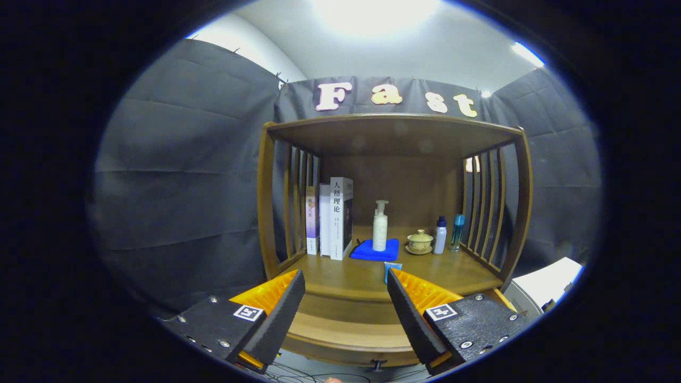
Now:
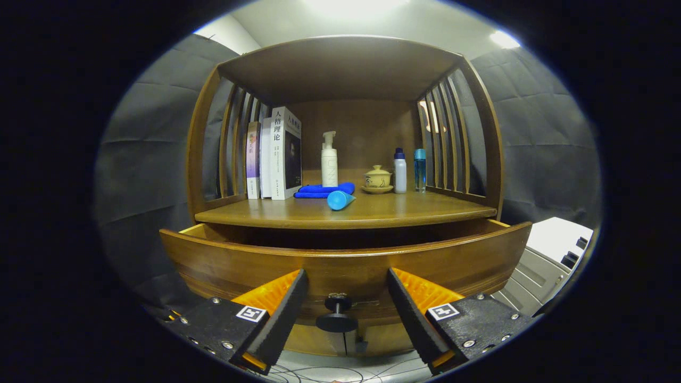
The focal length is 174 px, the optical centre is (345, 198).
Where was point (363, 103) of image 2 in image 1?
[412, 161]
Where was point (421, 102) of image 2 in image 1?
[468, 165]
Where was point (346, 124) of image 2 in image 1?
[395, 182]
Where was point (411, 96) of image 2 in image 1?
[459, 155]
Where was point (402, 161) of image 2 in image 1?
[443, 229]
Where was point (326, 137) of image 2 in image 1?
[379, 204]
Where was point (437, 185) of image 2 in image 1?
[468, 247]
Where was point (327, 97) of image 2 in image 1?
[378, 154]
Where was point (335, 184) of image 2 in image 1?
[384, 246]
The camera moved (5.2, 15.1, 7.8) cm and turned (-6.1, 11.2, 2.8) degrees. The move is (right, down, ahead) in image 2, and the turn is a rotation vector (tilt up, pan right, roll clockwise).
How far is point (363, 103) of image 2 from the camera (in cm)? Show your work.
Same point in image 1: (412, 161)
Lens distortion: too large to triangulate
Depth by eye ≈ 51.5 cm
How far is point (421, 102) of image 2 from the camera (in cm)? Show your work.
Same point in image 1: (468, 165)
Lens distortion: too large to triangulate
Depth by eye ≈ 46.0 cm
